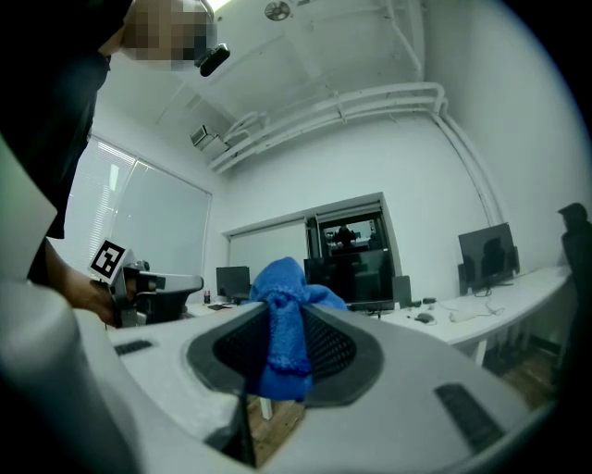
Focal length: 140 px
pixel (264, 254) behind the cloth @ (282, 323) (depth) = 5.4 feet
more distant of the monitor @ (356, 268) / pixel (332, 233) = pixel (332, 233)
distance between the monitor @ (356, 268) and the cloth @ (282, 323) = 3.1 feet
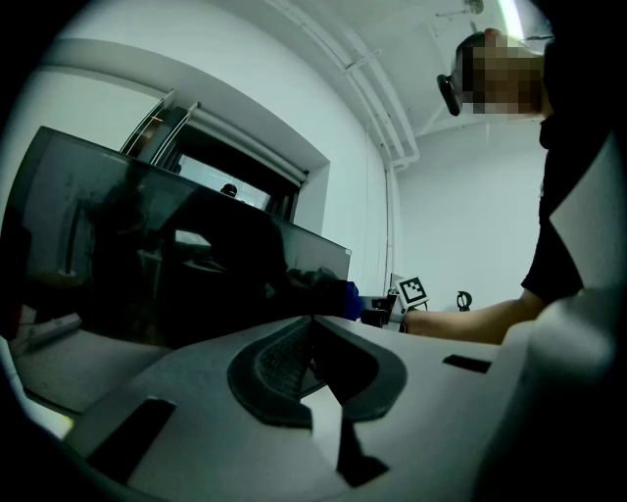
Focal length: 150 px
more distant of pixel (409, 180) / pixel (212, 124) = pixel (409, 180)
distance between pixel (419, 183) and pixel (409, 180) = 0.5 feet
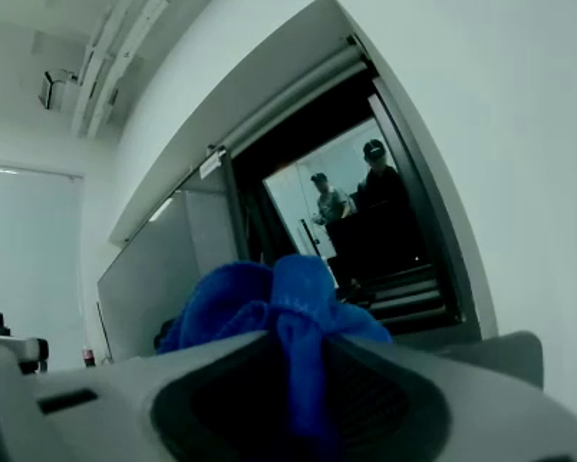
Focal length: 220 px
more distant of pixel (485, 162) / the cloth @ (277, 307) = pixel (485, 162)
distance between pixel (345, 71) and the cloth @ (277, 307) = 2.4 feet
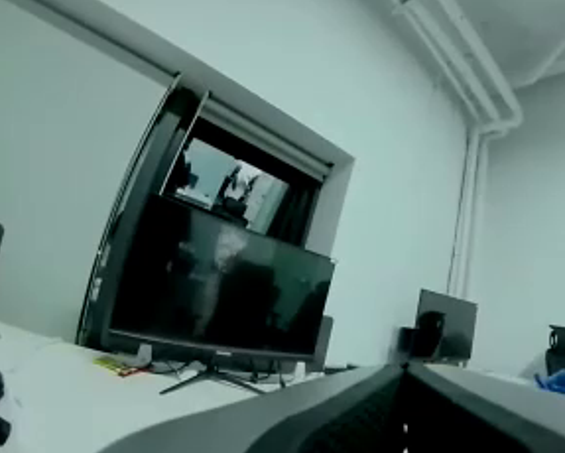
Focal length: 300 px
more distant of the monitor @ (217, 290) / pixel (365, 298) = pixel (365, 298)
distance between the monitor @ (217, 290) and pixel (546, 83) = 10.0 feet
